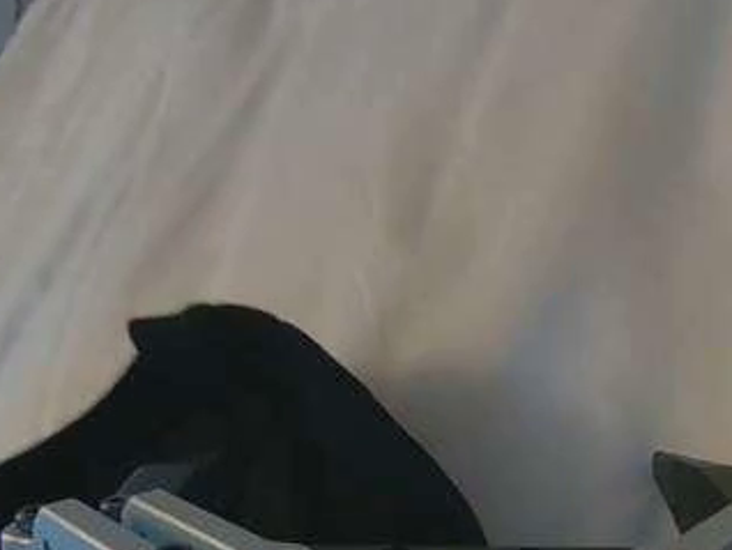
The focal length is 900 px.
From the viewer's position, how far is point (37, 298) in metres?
0.492

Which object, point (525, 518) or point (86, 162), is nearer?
point (525, 518)

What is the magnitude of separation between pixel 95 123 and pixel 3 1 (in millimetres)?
2522

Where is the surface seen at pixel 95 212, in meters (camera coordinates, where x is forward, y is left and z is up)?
(0.517, 0.153, 0.036)

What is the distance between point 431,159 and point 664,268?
11.1 centimetres

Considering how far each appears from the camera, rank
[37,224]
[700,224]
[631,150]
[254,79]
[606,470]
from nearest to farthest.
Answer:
[606,470], [700,224], [631,150], [254,79], [37,224]

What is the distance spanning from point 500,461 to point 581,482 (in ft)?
0.079

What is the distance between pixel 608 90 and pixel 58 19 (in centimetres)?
99.0

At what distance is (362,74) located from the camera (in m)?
0.402

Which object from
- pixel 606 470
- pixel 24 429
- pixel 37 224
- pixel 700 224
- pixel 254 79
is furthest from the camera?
pixel 37 224

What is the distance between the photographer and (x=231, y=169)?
436 mm

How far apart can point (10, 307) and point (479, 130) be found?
326 mm

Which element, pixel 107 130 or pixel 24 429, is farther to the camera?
pixel 107 130

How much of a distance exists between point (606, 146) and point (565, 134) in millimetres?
17

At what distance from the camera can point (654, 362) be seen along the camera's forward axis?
21.4cm

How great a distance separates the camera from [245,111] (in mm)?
471

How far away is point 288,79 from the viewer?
462 millimetres

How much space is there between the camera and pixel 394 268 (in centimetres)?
29.6

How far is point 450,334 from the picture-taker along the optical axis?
10.28 inches

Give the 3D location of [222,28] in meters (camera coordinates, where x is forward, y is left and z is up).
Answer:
(0.582, 0.092, 0.159)

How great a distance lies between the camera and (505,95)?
312mm

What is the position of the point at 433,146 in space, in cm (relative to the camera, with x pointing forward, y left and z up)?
(32.2, -2.5, 4.6)
